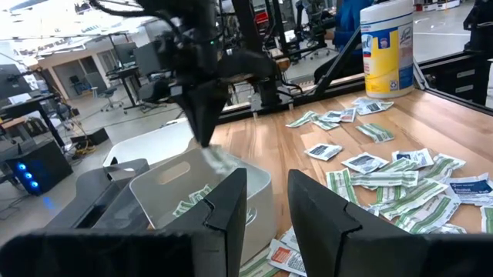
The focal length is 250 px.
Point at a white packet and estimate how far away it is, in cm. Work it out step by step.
Pixel: (322, 151)
Edge pixels: (308, 150), (337, 153)
Size in pixels = √((337 - 308)² + (153 - 150)²) = 29 px
Real size ≈ 5.1 cm
Distance from the camera = focal length × real size / size in pixels = 250 × 5.1 / 29 = 44.0 cm
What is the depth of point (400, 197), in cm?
29.6
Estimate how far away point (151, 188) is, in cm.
38.0
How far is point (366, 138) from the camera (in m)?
0.441
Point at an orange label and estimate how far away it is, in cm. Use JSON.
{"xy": [281, 255], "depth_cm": 26.8}
